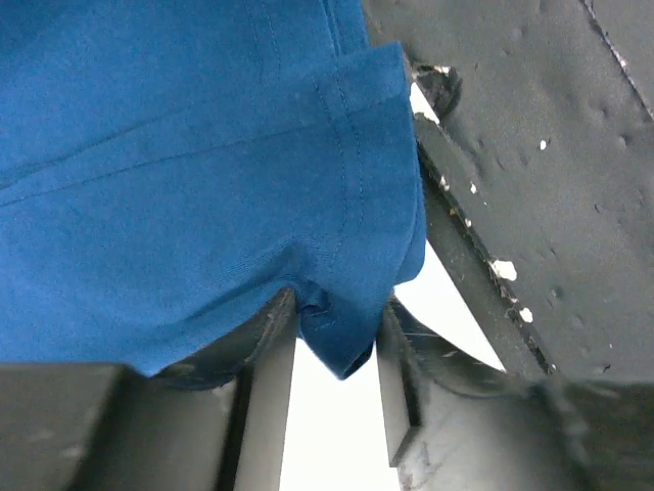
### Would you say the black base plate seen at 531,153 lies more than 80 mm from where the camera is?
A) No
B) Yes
B

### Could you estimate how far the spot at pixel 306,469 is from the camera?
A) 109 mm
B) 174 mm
B

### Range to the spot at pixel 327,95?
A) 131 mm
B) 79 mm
A

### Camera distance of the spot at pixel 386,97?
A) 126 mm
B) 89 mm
A

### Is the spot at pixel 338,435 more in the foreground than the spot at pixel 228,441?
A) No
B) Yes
A

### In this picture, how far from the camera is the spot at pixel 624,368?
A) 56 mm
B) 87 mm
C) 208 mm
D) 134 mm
D

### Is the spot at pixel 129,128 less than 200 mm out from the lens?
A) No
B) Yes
B

